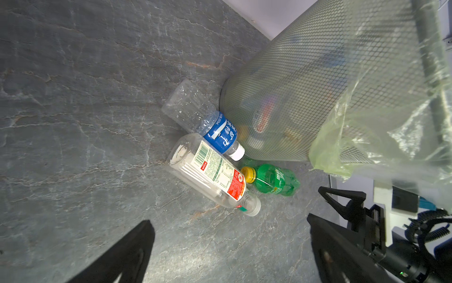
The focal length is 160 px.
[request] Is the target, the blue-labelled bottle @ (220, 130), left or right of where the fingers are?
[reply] Left
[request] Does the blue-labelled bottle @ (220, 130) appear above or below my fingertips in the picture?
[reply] Above
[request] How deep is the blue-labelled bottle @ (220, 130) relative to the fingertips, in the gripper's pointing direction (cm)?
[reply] Around 17.5cm
